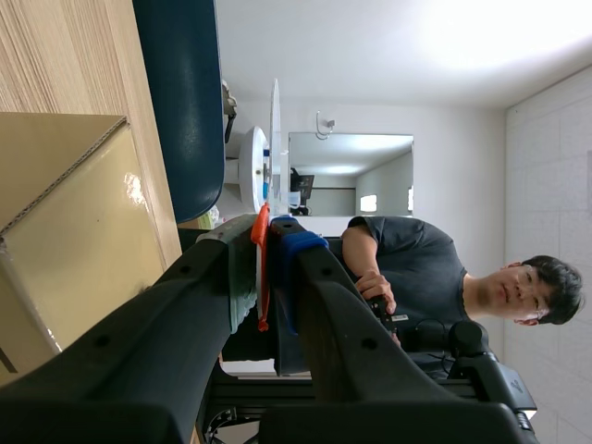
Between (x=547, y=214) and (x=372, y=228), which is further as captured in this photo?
(x=547, y=214)

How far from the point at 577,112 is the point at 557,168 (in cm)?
34.1

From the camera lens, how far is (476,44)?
6.010 feet

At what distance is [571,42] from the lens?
176.3 centimetres

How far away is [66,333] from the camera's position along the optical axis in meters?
0.126

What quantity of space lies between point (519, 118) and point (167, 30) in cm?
274.8

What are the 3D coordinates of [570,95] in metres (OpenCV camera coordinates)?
(1.598, -0.740, 2.120)

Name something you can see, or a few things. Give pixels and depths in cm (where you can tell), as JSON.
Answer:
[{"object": "disc", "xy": [274, 129]}, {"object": "box", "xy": [75, 241], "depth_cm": 13.1}, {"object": "person", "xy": [416, 268], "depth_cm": 107.5}]

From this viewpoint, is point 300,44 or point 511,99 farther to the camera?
point 511,99

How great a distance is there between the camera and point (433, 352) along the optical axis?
3.288 ft

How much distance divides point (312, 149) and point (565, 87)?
1.720 m

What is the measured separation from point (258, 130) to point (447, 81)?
1255 mm

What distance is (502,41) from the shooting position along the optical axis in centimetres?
178.3

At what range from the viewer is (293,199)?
2.853 m

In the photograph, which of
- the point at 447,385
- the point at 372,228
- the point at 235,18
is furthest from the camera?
the point at 235,18

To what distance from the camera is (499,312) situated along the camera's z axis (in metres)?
1.048

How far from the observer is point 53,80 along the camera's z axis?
0.903ft

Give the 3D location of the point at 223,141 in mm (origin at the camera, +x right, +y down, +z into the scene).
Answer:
(-132, -132, 612)
